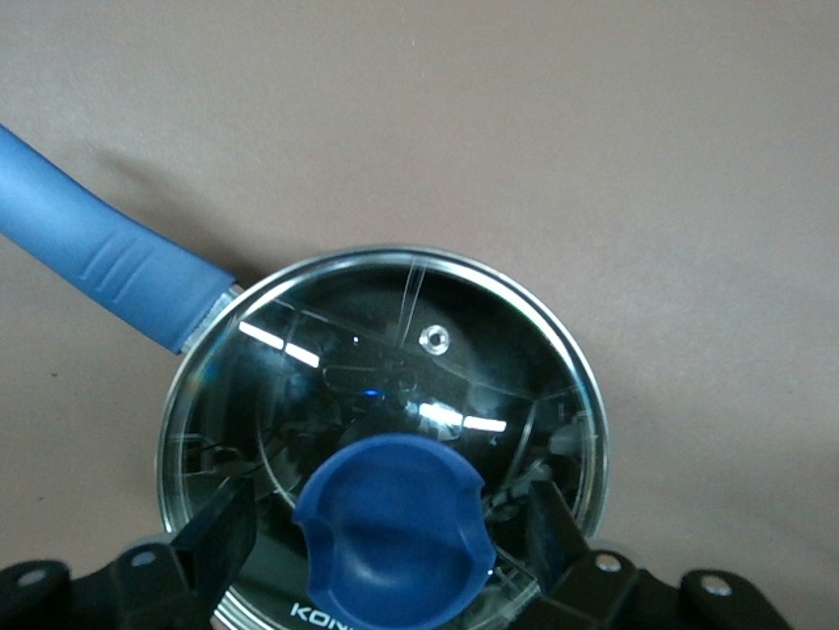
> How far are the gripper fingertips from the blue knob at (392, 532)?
1.2 cm.
